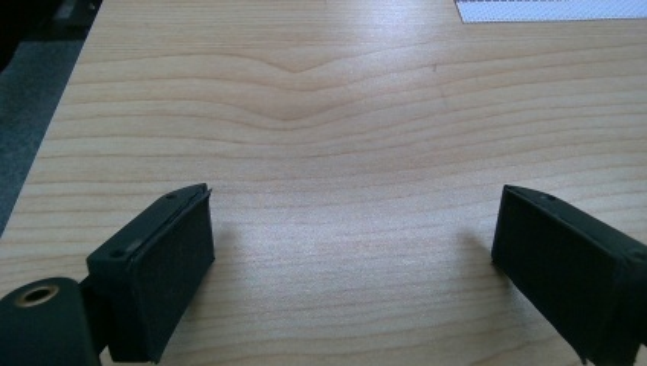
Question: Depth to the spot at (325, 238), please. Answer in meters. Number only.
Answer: 0.111

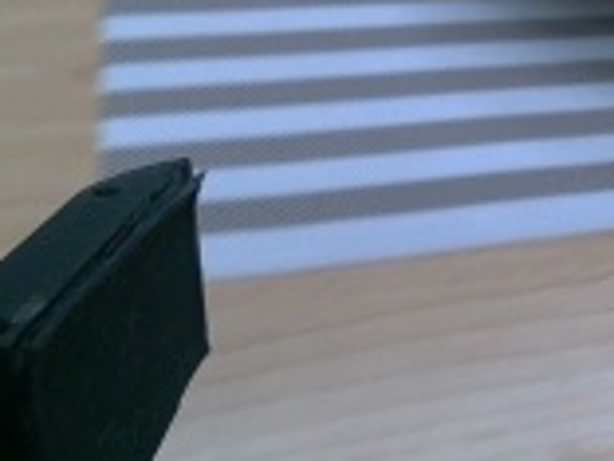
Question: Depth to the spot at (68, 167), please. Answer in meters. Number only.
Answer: 0.264

